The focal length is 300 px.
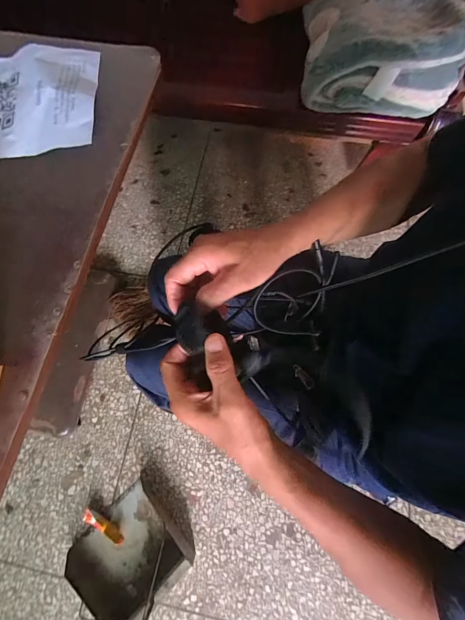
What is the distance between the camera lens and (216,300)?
0.979ft

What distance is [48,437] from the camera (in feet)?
3.03

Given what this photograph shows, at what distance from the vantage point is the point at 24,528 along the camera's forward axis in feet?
2.84

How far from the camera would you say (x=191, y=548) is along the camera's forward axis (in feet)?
2.79

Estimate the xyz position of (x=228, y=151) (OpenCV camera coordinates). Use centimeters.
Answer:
(-2.4, -65.3, 123.0)

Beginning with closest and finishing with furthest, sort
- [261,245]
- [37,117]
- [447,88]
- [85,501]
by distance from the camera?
[261,245] < [37,117] < [447,88] < [85,501]

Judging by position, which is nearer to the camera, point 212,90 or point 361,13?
point 361,13

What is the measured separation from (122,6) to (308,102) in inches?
32.39

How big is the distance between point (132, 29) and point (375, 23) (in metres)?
0.90

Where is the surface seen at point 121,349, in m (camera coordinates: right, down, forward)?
(-0.189, 0.063, 0.496)

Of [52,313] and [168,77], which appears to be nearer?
[52,313]

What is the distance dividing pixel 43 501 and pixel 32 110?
1.02 m

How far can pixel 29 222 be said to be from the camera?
394mm

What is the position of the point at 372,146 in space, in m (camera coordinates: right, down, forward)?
(0.440, -0.525, 0.998)

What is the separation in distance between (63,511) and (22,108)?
103.0 centimetres

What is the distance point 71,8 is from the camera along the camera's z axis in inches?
45.40

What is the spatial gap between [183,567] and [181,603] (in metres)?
0.15

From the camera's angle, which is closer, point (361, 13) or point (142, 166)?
point (361, 13)

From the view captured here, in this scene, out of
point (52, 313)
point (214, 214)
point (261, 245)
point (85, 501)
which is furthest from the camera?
point (214, 214)

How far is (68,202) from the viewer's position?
15.93 inches

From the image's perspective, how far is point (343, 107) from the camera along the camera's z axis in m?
0.87

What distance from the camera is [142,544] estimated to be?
0.84m

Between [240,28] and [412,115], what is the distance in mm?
684
